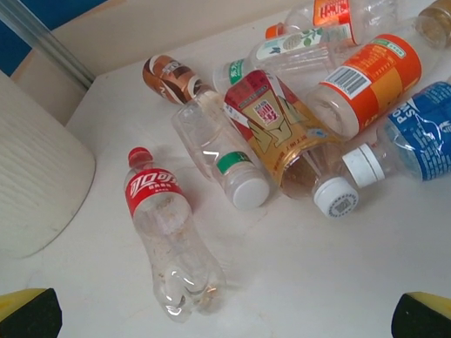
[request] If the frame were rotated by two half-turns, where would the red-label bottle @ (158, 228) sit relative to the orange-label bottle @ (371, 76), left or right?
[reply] Left.
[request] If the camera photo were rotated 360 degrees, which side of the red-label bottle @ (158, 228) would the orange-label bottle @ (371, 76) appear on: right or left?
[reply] Right.
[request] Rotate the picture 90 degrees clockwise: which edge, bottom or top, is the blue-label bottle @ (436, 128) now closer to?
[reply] Bottom.
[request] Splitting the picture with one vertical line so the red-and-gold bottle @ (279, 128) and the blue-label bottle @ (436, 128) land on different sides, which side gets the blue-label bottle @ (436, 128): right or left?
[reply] Right.
